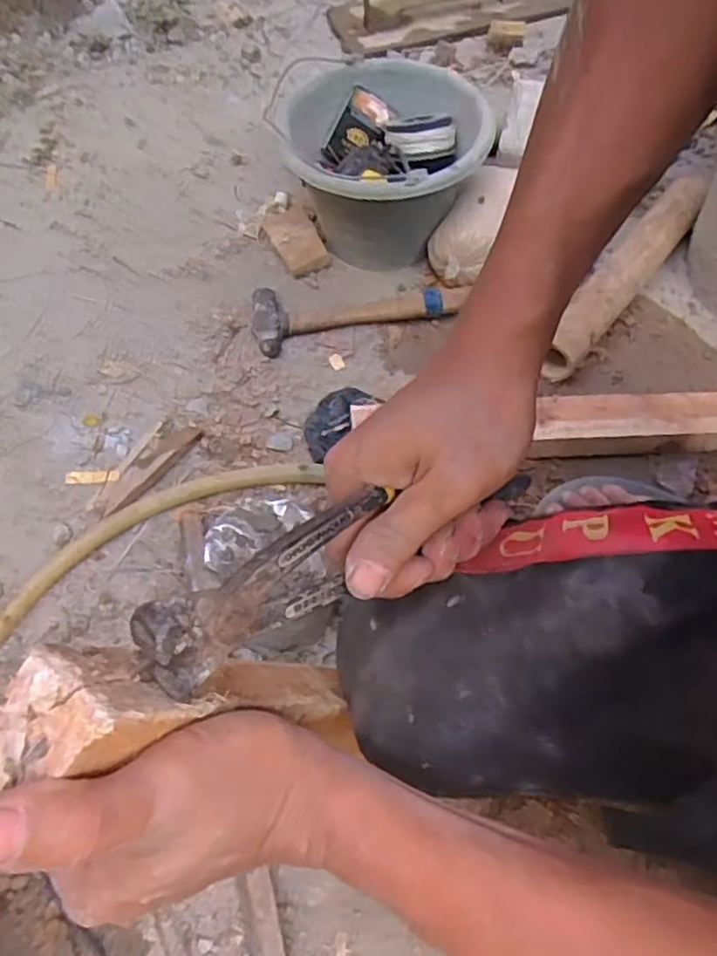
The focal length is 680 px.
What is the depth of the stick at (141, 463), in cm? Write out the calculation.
Opposite edges: (192, 426), (101, 517)
Real span: about 14.1 cm
Apparent span = sqrt((192 - 101)^2 + (517 - 426)^2) = 129 px
Distance = focal length * real span / apparent span = 680 * 14.1 / 129 = 74.3 cm
